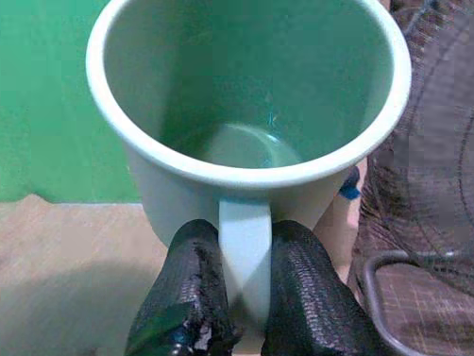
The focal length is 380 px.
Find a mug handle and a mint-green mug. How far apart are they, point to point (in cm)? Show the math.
Mug handle: pixel (245, 221), depth ≈ 8.1 cm
Mint-green mug: pixel (243, 93), depth ≈ 15.8 cm
Difference across the image ≈ 5.0 cm
Depth difference = 15.8 - 8.1 = 7.7 cm
Total distance = √(difference across the image² + depth difference²) = √(5.0² + 7.7²) = 9.2 cm
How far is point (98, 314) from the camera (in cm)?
24.4
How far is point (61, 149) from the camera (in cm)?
33.0
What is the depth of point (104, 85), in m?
0.09
